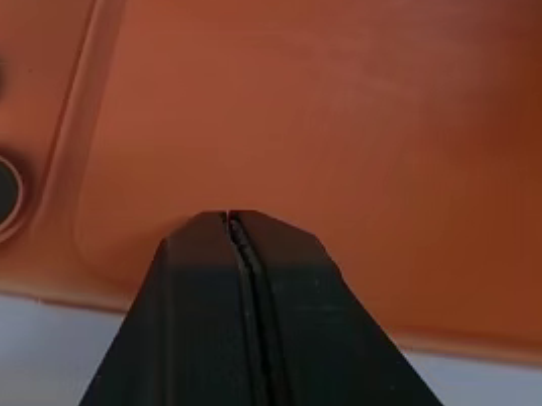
Between the spot at pixel (407,104) and the spot at pixel (174,73), what's the distance?
A) 16.1 centimeters
B) 1.6 centimeters
C) 3.5 centimeters
D) 7.5 centimeters
Answer: C
Please report the distance between the lens and the spot at pixel (219,239).
A) 13.3 centimeters
B) 8.4 centimeters
C) 5.3 centimeters
Answer: B
Has the spot at pixel (407,384) got more than 3.3 centimeters of space between it and the camera?
A) Yes
B) No
Answer: A
How far is it from the spot at pixel (229,120) over to the spot at pixel (407,384)?
A) 8.7 centimeters
B) 12.9 centimeters
C) 5.8 centimeters
Answer: C
If I drew a straight line from the spot at pixel (245,118) to the spot at pixel (219,239), how long would it be?
A) 7.7 centimeters
B) 3.6 centimeters
Answer: B
The spot at pixel (229,120): more than 30 centimeters from the lens or not?
A) No
B) Yes
Answer: A
Compute the depth of the spot at pixel (174,73) in camera coordinates.
A) 7.7 centimeters
B) 12.0 centimeters
Answer: B
